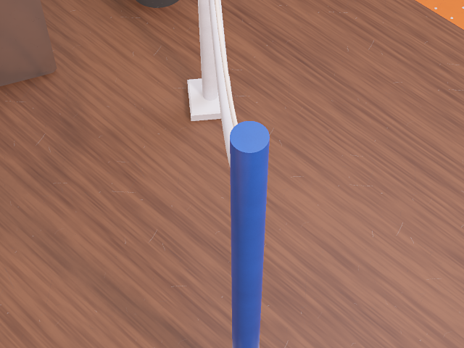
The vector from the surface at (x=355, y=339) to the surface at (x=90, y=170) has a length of 0.37 metres.
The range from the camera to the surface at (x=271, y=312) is 0.96 metres.
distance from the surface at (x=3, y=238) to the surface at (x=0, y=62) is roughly 0.23 metres
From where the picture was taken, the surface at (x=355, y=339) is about 0.95 metres away.
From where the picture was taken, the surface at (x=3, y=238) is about 1.02 metres away.
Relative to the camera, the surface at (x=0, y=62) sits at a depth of 1.10 metres.
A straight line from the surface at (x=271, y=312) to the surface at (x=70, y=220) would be 0.26 metres long.
